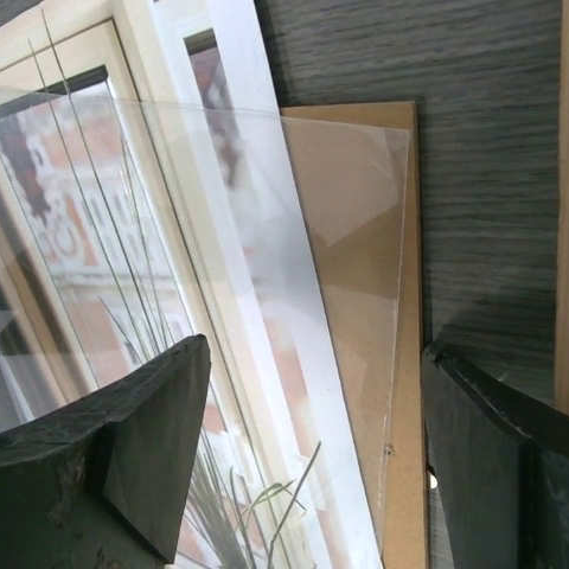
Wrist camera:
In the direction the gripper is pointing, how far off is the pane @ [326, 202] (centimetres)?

3.1 cm

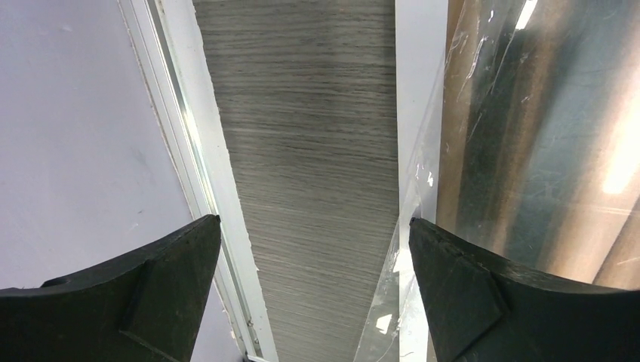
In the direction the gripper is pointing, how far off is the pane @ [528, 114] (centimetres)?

0.7 cm

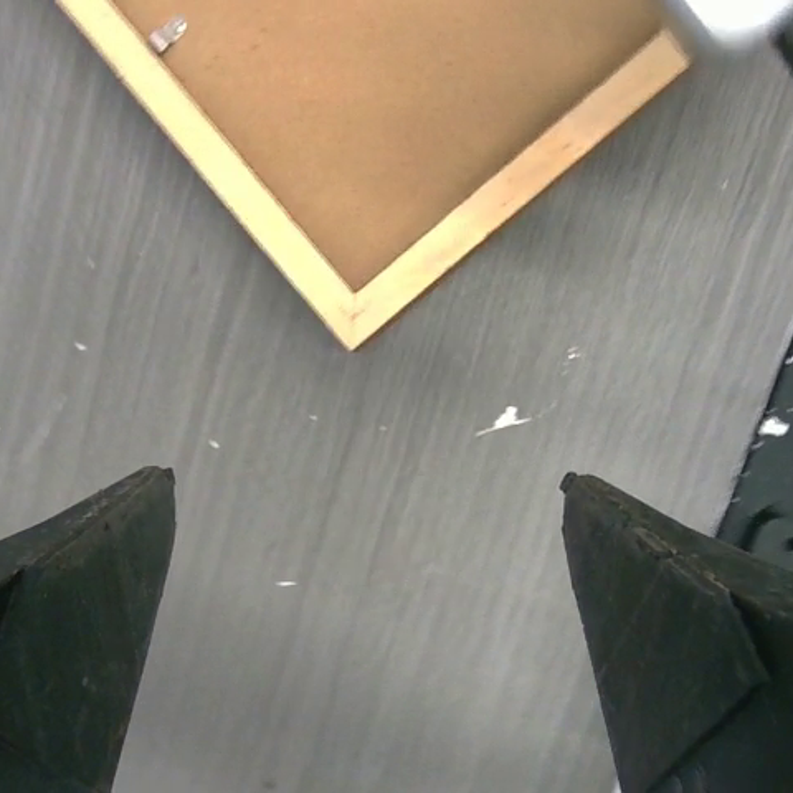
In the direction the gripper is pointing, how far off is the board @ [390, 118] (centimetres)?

19.1 cm

